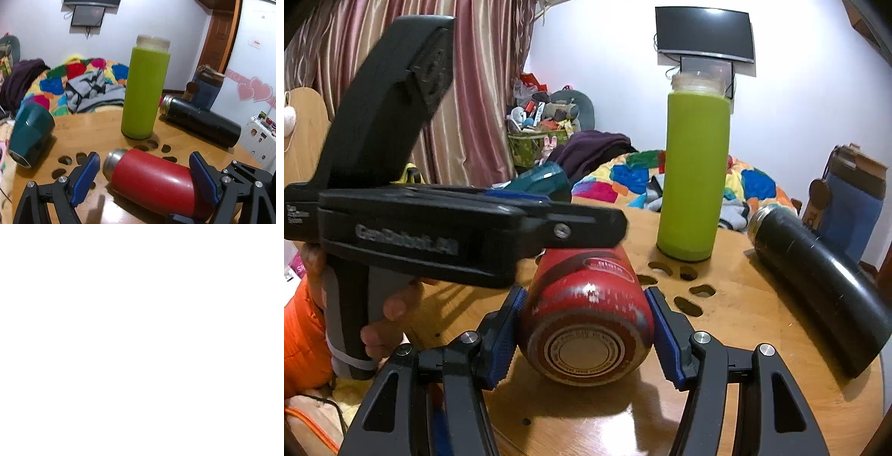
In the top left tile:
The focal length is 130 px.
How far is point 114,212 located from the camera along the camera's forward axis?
0.12 metres

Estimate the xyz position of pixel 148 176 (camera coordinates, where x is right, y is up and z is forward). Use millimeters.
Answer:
(9, -59, 106)

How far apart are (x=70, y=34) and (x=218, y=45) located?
2448mm

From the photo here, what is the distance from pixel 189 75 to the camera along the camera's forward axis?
2.52 meters

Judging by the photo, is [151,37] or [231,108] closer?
[151,37]

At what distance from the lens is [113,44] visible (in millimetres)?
1626

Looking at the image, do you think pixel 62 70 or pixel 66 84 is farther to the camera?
pixel 62 70

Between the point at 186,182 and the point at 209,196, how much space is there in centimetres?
3.5

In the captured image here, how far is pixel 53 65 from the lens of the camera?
140.5 centimetres

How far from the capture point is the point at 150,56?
0.555 ft

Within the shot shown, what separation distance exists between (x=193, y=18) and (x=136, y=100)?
8.492 feet

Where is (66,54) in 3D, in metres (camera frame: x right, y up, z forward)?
(-0.989, 0.795, 1.416)

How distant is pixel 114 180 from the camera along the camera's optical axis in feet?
0.38

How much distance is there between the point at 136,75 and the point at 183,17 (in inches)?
93.27

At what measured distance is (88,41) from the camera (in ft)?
4.77

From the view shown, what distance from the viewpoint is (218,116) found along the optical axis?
26.1cm

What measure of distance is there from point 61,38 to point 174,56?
1895 mm

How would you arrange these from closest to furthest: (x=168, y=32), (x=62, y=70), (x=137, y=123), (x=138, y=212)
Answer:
1. (x=138, y=212)
2. (x=137, y=123)
3. (x=62, y=70)
4. (x=168, y=32)

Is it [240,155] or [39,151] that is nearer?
[39,151]

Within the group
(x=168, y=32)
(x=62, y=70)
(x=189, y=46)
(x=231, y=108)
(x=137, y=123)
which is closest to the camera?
(x=137, y=123)

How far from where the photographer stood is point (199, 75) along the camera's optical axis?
28.2cm

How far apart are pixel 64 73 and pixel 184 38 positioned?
2.16 m

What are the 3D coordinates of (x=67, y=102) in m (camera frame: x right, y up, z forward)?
(-0.339, 0.052, 0.543)
